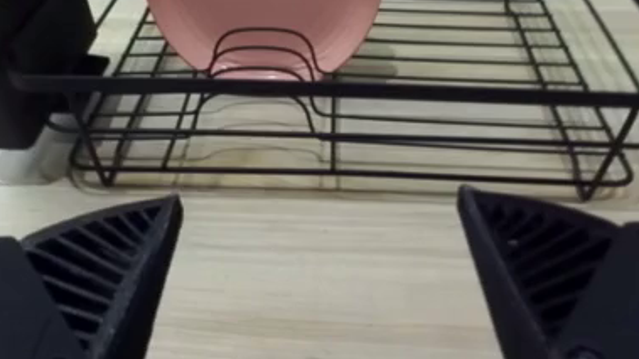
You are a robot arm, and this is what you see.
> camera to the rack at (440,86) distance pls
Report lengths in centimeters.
The camera is 32.8cm from the rack at (440,86).
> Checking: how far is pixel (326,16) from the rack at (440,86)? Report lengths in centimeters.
16.7cm
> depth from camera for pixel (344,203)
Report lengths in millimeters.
The camera is 403mm from pixel (344,203).
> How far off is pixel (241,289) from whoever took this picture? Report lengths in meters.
I'd say 0.353m.
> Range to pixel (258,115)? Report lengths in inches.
Estimated at 18.4in.
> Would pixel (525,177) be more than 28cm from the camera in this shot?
yes
